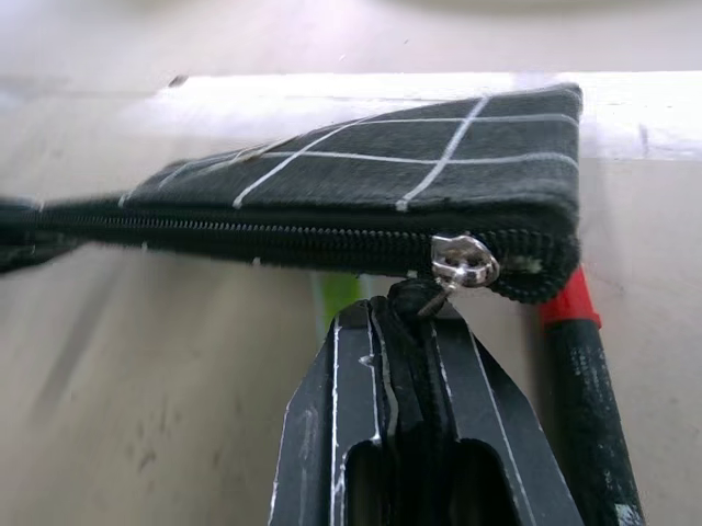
Q: Do you have the red marker in sight? Yes or no?
A: yes
Q: Estimate the camera's range to the silver zipper slider.
A: It's roughly 6.7 cm from the lens.
Q: Estimate the real-world distance between the spot at pixel (386, 194) and the spot at pixel (216, 228).
A: It comes to 3.8 cm.
